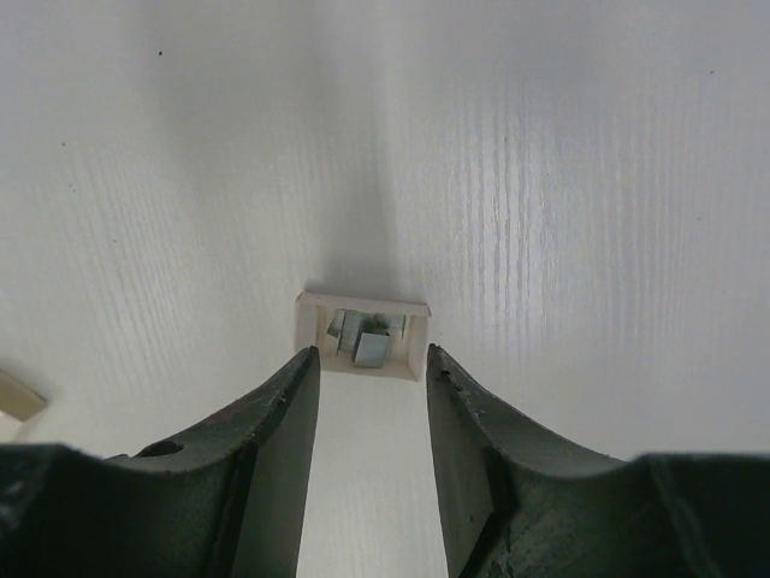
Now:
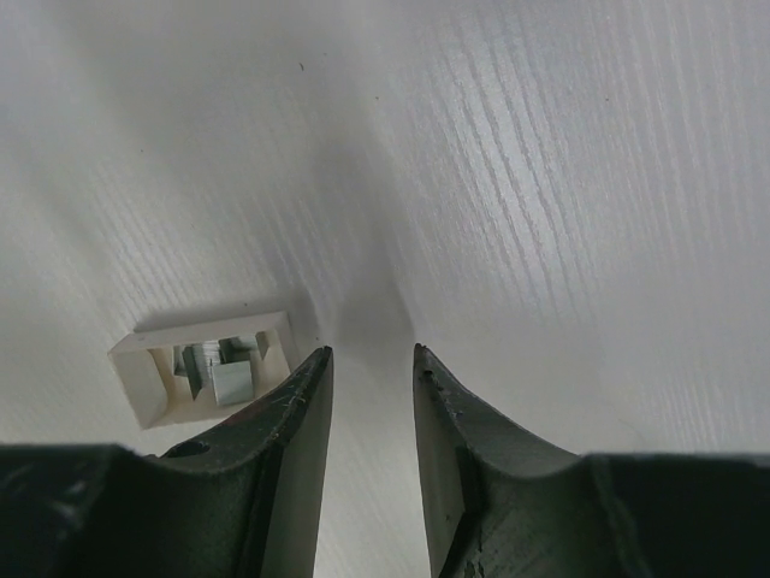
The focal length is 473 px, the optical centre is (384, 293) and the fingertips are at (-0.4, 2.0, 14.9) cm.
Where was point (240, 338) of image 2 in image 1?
[386, 316]
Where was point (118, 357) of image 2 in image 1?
[297, 306]
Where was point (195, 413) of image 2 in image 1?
[337, 367]
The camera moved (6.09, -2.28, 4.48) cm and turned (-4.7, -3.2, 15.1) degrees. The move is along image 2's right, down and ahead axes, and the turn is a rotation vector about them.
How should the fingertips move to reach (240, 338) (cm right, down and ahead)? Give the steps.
In image 1: (386, 316)
Lens distortion: small
Without the rotation = (386, 316) rotated by (4.7, 3.2, -15.1) degrees = (413, 273)
Disparity in x = 413 - 240 = 173 px
Pixels from centre = 413 - 384 = 29 px
Depth = (focal length * move right - pixels from centre * move ahead) / disparity = (473 * 6.09 - 29 * 4.48) / 173 = (2880.57 - 129.92) / 173 = 2750.65 / 173 = 15.9 cm
Right of the camera = (x - centre x) * depth / focal length = (240 - 384) * 15.9 / 473 = -4.8 cm
Down from the camera = (y - centre y) * depth / focal length = (338 - 293) * 15.9 / 473 = 1.5 cm
From the fingertips = (right, down, depth) - fingertips = (-4.8, 1.5, 15.9) - (-0.4, 2.0, 14.9) = (-4.4, -0.5, 1.0) cm
Would closing now pinch that exact spot? maybe
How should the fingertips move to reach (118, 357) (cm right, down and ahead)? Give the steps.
In image 1: (297, 306)
Lens distortion: small
Without the rotation = (297, 306) rotated by (4.7, 3.2, -15.1) degrees = (325, 286)
Disparity in x = 325 - 118 = 207 px
Pixels from centre = 325 - 384 = -59 px
Depth = (focal length * move right - pixels from centre * move ahead) / disparity = (473 * 6.09 - (-59) * 4.48) / 207 = (2880.57 - (-264.32)) / 207 = 3144.89 / 207 = 15.2 cm
Right of the camera: about -8.7 cm
Down from the camera: about 2.1 cm
From the fingertips = (right, down, depth) - fingertips = (-8.7, 2.1, 15.2) - (-0.4, 2.0, 14.9) = (-8.3, 0.1, 0.3) cm
Would closing now pinch that exact spot? no
